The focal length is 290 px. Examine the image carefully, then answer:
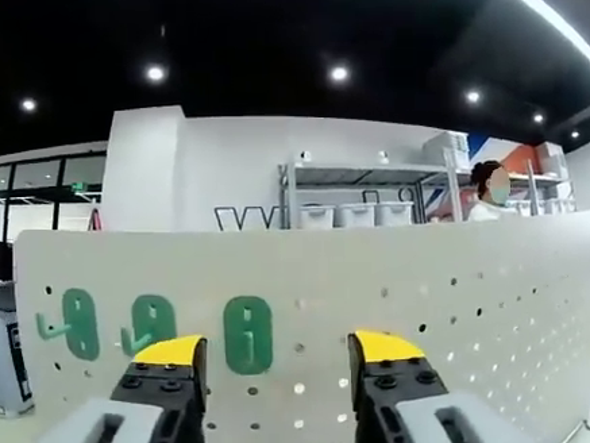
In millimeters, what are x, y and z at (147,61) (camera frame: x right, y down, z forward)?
(-1403, -1537, 2170)

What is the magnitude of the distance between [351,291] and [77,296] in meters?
0.159

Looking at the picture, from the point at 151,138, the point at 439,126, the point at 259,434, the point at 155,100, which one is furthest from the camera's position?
the point at 439,126

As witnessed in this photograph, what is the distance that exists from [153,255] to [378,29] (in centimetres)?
267.9

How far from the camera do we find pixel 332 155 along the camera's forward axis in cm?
281.8

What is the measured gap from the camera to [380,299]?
0.505 ft

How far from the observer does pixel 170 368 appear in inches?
3.05

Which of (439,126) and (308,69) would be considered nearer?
(308,69)

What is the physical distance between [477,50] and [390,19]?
1075 mm

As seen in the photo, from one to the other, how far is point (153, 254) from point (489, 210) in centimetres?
165.8

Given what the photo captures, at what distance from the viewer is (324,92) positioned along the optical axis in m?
2.747

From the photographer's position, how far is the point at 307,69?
2484 mm

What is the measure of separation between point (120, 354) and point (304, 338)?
0.344 ft

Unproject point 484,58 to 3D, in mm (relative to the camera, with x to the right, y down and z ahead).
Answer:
(2077, -1670, 2182)

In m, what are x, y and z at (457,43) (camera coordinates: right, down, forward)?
(1.642, -1.687, 2.065)

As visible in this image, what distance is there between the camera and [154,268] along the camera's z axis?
138 mm

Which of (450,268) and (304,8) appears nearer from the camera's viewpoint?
(450,268)

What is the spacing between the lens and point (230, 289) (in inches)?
5.62

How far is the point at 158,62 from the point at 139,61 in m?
0.203

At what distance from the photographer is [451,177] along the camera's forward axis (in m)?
2.254

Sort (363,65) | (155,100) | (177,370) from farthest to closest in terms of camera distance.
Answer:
(155,100)
(363,65)
(177,370)

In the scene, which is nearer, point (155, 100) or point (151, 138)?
point (151, 138)

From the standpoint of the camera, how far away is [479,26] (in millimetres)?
1793
